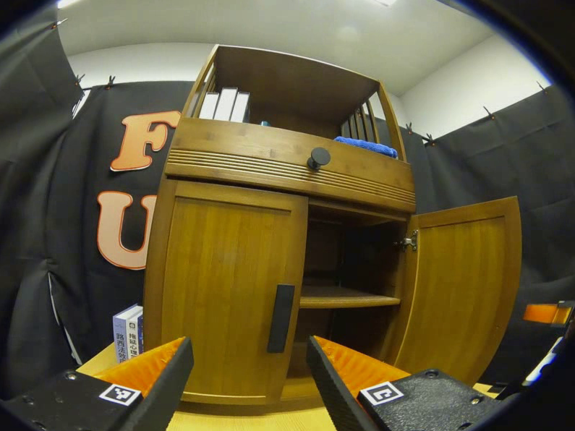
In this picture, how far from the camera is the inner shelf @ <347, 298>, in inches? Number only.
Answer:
18.4
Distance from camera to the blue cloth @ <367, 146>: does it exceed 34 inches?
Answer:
No.
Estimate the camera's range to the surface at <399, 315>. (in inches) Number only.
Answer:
17.6
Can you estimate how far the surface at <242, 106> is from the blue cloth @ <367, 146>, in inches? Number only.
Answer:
13.2
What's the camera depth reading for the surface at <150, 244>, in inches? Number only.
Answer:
13.1
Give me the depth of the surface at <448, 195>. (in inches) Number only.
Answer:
38.7
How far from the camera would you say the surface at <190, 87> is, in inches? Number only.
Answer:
32.3
